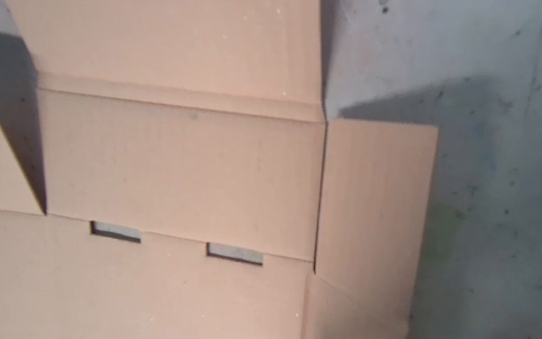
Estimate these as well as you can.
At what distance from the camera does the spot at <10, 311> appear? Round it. Approx. 16 cm.
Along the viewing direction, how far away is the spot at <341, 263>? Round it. Approx. 9 cm.
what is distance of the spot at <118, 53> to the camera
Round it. Approx. 12 cm.
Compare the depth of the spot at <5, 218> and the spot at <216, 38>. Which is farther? The spot at <5, 218>.
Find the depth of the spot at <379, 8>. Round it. Approx. 10 cm.
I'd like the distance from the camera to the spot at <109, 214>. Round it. Approx. 14 cm.
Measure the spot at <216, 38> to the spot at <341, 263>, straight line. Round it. Approx. 7 cm.
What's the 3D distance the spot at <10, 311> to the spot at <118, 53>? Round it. Approx. 11 cm.
